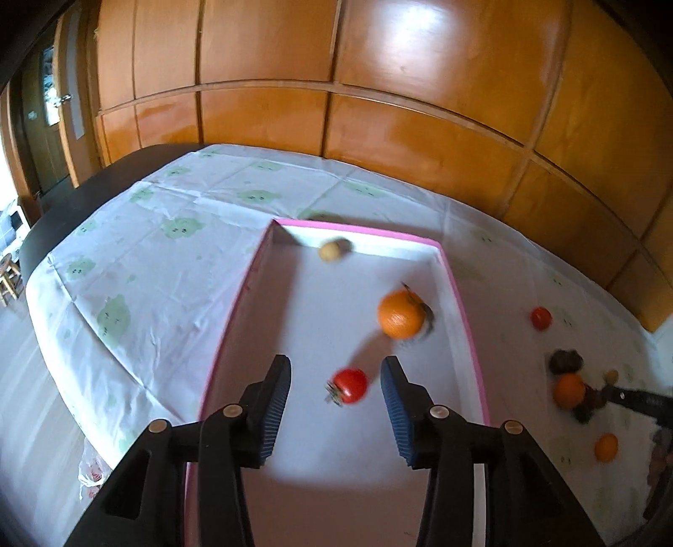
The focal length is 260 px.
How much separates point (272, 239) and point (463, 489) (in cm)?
26.2

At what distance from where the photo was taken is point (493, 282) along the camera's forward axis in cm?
28.6

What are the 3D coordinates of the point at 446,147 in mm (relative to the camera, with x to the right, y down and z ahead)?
(202, -263, 379)

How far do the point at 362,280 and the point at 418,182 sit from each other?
31.4 centimetres

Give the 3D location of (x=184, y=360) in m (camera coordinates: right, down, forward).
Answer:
(-0.119, 0.053, 0.175)

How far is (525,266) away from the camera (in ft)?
1.078

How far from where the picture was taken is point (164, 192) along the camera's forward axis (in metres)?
0.344

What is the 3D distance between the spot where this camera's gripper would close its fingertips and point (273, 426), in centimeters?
5.9

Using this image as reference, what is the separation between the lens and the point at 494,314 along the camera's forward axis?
9.85 inches

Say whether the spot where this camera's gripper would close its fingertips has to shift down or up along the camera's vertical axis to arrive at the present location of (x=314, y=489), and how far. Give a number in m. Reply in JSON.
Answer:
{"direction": "down", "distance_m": 0.088}

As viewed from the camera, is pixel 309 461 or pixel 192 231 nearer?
pixel 309 461

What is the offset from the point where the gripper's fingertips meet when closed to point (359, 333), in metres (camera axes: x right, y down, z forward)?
(0.021, -0.002, 0.081)

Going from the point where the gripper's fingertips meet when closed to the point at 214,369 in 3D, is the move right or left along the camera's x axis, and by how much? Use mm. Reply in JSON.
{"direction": "left", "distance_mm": 77}

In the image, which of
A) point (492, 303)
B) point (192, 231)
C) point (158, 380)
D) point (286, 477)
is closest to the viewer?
point (286, 477)

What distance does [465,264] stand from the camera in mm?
300

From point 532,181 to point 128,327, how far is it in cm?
62.9

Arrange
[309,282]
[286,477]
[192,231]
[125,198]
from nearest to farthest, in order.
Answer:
1. [286,477]
2. [309,282]
3. [192,231]
4. [125,198]

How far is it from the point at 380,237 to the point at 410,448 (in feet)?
0.753

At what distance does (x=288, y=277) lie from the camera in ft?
0.794

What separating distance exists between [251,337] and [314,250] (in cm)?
12.0

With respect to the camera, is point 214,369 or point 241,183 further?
point 241,183

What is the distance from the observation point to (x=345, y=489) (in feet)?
0.425

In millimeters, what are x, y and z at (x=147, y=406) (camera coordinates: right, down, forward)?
(-141, 85, 142)

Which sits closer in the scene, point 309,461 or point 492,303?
point 309,461

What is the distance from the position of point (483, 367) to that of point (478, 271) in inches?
5.55

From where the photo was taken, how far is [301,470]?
0.136m

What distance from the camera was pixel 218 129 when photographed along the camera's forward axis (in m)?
0.513
